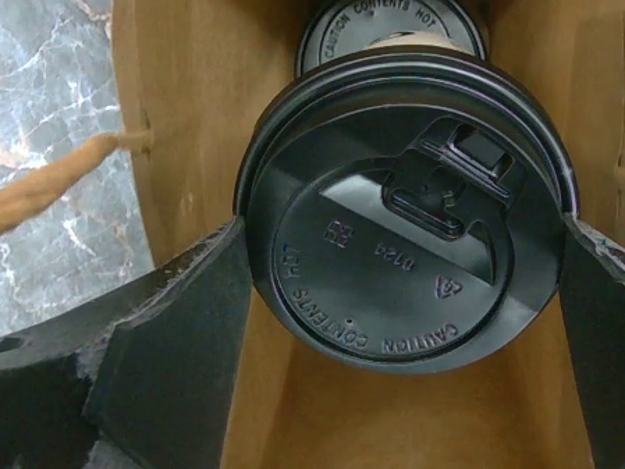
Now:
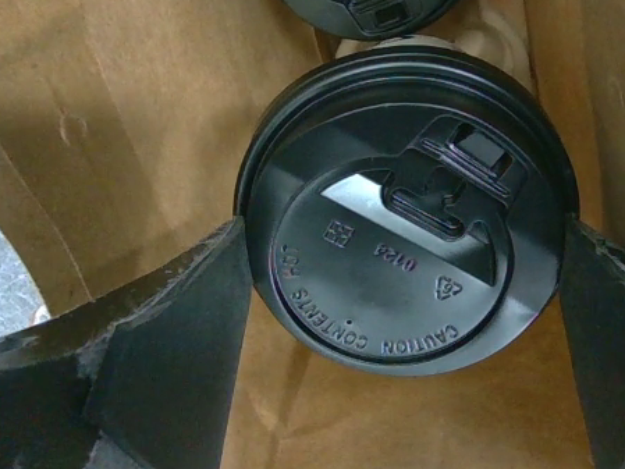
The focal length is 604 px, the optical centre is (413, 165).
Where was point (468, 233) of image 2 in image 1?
moved
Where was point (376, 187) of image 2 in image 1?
moved
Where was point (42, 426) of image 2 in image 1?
on the gripper
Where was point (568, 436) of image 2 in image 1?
[541, 403]
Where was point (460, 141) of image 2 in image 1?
moved
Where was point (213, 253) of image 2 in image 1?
on the gripper
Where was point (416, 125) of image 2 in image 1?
moved
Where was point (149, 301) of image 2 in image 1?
on the gripper
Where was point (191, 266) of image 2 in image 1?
on the gripper
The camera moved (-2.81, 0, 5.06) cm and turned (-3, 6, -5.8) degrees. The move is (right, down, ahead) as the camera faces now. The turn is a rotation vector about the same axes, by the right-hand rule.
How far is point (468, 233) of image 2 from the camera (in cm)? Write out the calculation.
Match in image 1: it moved, so can't triangulate
Depth by eye ≈ 14.3 cm
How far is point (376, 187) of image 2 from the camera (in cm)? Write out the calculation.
Match in image 1: it moved, so can't triangulate
Depth by eye ≈ 14.0 cm
